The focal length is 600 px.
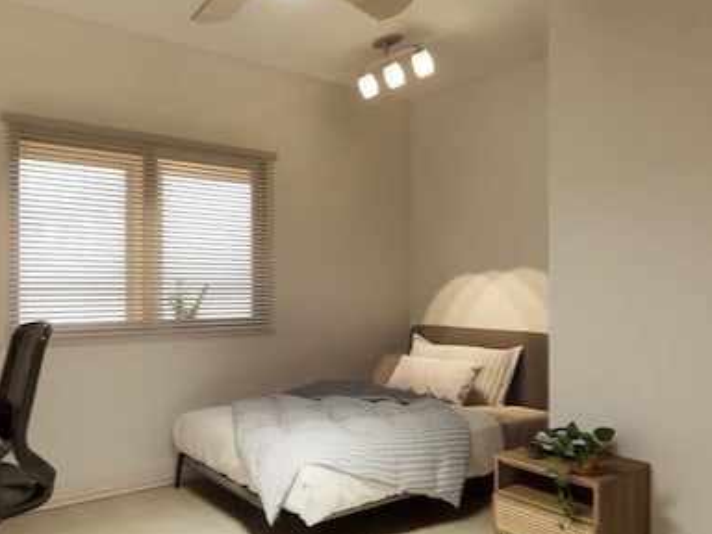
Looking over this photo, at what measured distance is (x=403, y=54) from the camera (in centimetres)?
388

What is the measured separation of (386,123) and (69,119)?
98.3 inches

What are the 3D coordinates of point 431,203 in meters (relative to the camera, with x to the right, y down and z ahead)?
(0.58, -0.51, 4.93)

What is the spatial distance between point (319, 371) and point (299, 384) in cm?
20

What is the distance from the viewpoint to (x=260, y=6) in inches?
129

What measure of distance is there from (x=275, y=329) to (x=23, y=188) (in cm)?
185

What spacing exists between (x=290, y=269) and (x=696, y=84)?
2.59 metres

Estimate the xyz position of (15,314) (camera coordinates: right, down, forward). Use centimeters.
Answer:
(-187, 26, 312)

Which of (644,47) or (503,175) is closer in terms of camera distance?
(644,47)

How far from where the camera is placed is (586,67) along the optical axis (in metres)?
2.99

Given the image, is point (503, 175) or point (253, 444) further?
point (503, 175)

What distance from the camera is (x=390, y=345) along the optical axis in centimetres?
492

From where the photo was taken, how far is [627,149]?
2.85 metres

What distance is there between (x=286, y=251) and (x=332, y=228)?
18.4 inches

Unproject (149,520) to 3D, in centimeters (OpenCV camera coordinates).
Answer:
(-110, 135, 305)

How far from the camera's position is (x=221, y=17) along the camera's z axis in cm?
249

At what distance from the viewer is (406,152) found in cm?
508

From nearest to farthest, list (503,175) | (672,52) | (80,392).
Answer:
(672,52) → (80,392) → (503,175)

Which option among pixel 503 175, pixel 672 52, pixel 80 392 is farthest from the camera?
pixel 503 175

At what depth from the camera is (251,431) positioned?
9.58ft

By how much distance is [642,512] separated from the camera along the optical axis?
8.79 ft

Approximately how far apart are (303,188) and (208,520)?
2359mm

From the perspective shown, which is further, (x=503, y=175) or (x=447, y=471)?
(x=503, y=175)
